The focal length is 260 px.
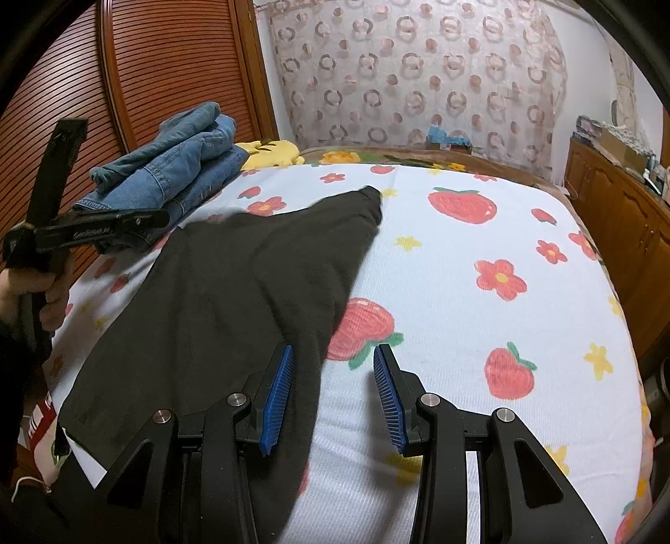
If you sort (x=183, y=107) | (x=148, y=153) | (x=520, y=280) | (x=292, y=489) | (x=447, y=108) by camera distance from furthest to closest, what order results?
(x=447, y=108) > (x=183, y=107) > (x=148, y=153) > (x=520, y=280) > (x=292, y=489)

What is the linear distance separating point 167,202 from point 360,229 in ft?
0.806

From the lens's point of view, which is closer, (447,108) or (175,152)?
(175,152)

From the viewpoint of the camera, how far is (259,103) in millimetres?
1057

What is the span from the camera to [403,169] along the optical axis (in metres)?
0.305

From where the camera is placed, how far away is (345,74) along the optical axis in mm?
1461

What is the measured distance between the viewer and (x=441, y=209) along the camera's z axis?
22.5cm

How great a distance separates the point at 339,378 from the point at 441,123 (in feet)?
6.926

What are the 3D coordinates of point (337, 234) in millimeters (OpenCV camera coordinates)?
(10, -46, 198)

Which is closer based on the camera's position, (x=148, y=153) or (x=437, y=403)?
(x=437, y=403)

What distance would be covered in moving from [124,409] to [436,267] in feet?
0.724

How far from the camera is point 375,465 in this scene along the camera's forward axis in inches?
3.76

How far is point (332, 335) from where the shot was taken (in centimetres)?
14.5

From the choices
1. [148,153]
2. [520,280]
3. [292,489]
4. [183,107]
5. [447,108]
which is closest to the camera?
[292,489]

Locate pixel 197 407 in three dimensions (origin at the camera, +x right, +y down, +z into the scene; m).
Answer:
(-0.065, 0.057, 0.121)

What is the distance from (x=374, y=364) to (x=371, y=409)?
0.069 feet

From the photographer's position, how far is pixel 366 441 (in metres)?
0.104

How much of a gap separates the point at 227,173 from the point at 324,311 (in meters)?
0.316

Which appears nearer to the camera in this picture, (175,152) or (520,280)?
(520,280)

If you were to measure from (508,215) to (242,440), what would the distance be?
0.272 metres

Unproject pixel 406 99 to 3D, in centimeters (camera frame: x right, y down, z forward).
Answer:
(60.4, -143.6, 152.0)

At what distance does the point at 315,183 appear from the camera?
12.02 inches

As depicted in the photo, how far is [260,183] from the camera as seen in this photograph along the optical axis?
342mm
